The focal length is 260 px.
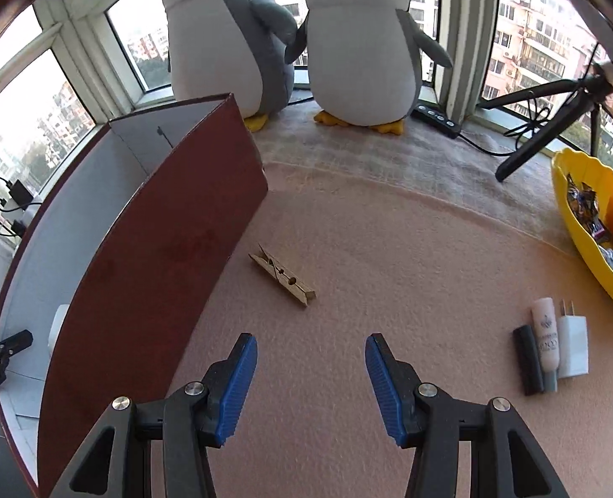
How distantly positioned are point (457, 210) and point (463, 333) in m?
0.11

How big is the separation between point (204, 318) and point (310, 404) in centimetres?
9.8

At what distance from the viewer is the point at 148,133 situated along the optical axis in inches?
8.12

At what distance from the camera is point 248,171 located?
0.635 ft

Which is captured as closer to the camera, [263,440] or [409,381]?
[409,381]

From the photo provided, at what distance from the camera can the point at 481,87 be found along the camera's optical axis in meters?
0.23

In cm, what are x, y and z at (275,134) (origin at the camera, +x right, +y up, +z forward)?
(-3.7, 13.7, 28.7)

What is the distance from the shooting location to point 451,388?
129mm

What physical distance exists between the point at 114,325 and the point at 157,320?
0.03 m

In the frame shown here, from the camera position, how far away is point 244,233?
213 millimetres

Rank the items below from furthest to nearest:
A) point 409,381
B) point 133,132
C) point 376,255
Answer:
1. point 133,132
2. point 376,255
3. point 409,381

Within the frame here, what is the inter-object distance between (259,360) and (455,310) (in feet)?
0.46

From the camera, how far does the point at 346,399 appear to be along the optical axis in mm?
138

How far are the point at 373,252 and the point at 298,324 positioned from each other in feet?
0.25

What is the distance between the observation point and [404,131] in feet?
0.86

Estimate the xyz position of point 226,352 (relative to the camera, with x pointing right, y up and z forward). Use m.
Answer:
(-0.056, -0.071, 0.163)

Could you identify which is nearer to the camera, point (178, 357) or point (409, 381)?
point (409, 381)

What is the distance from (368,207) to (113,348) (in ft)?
0.68

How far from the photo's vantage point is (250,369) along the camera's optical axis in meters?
0.10

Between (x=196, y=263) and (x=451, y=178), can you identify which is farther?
(x=451, y=178)

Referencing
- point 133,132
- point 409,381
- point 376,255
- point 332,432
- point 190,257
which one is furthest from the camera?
point 133,132

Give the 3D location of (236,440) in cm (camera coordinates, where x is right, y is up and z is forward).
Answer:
(-4.7, -12.3, 13.1)

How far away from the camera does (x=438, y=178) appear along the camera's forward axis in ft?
0.72
